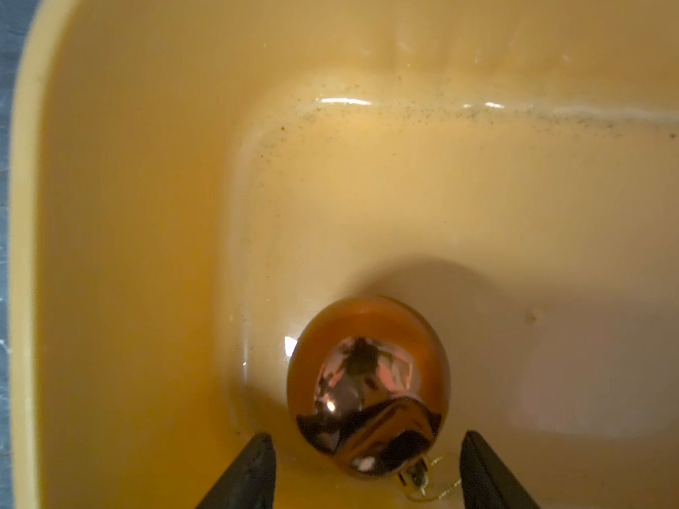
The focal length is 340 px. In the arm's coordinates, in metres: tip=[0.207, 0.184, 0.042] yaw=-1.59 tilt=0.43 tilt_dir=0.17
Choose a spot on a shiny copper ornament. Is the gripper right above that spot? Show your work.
Shiny copper ornament: pixel (368, 387)
Going straight down, the gripper lands at: (372, 461)
Error right in the image ≈ 0.000 m
Error up in the image ≈ 0.023 m
Image right, in the arm's axes = (cos(yaw), sin(yaw)) = (cos(-1.59), sin(-1.59)) = (-0.019, -1.000)
Image up, in the arm's axes = (-sin(yaw), cos(yaw)) = (1.000, -0.019)
Move = error right × image right + error up × image up = 0.000 × (-0.019, -1.000) + 0.023 × (1.000, -0.019) = (0.023, 0.000) m
Target = tip + move = (0.207, 0.184) + (0.023, 0.000) = (0.230, 0.184) m
Length of the move = √(0.023² + 0.000²) = 0.023 m
Lined up (within 0.02 m)? 0.023 ≥ 0.02, so no
